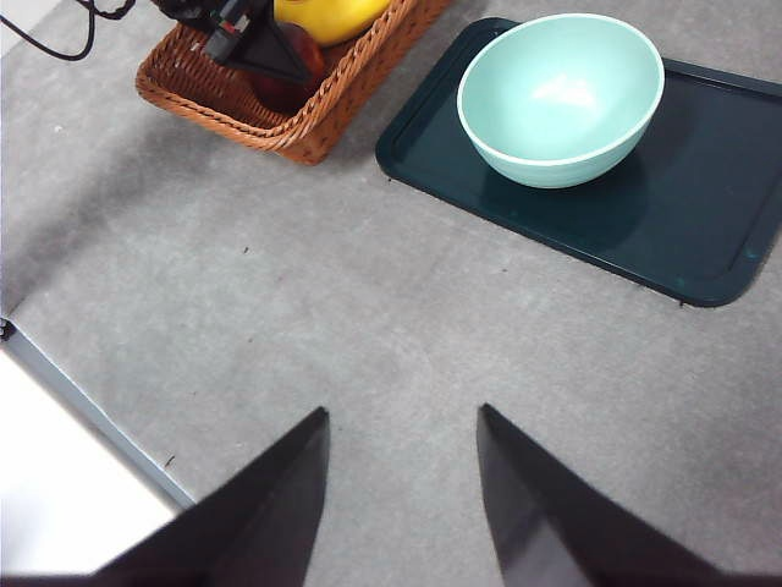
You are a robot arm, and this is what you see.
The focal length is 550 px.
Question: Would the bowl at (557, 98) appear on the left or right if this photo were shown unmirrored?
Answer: right

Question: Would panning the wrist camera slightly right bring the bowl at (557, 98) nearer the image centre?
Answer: yes

